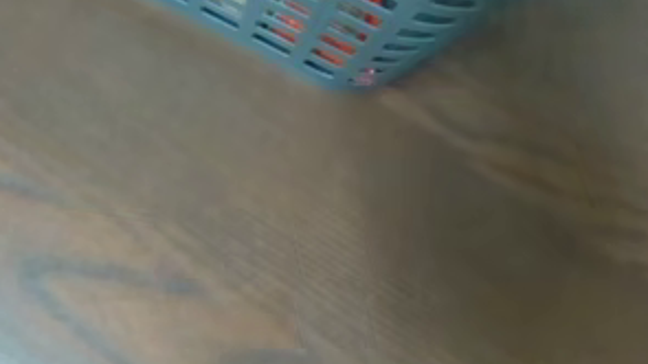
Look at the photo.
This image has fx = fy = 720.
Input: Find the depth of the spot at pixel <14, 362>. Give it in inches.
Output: 16.2 in
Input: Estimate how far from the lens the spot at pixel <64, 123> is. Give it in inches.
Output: 17.8 in
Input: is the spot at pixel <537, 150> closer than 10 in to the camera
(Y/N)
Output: N
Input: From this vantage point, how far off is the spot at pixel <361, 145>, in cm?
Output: 50.1 cm
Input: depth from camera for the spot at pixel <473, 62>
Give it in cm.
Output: 54.1 cm
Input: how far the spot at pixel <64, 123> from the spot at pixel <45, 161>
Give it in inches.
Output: 1.1 in
